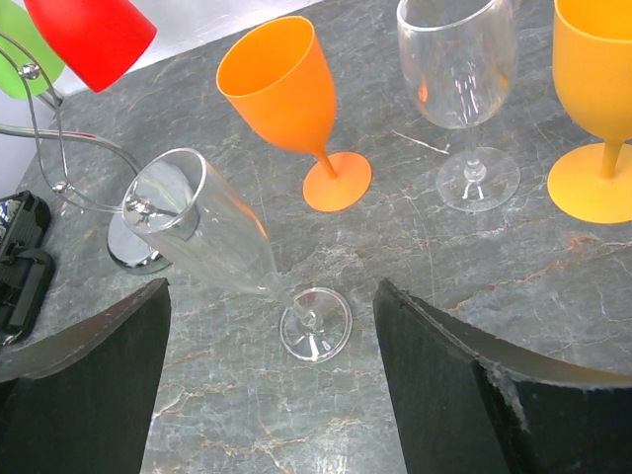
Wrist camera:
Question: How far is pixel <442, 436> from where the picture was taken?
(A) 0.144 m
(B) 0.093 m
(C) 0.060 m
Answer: B

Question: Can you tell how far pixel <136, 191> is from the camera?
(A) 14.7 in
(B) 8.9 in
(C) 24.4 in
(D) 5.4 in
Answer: B

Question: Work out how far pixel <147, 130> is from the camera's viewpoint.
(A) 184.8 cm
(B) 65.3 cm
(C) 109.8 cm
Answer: B

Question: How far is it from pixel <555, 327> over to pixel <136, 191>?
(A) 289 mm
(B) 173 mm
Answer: A

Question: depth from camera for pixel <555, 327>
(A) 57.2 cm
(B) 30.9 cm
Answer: B

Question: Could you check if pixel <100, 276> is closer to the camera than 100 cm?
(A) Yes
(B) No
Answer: A

